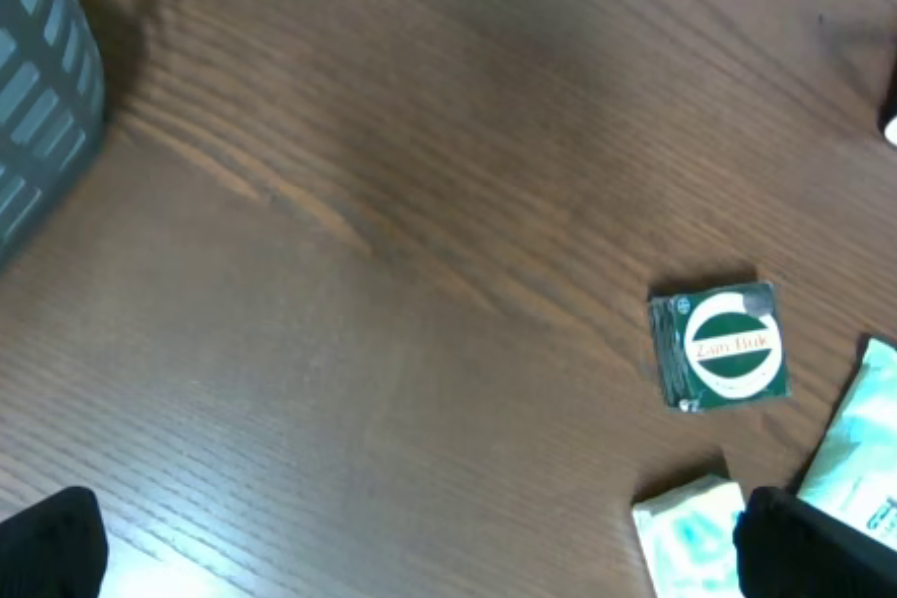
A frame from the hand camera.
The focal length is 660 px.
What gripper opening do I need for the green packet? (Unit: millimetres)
64 millimeters
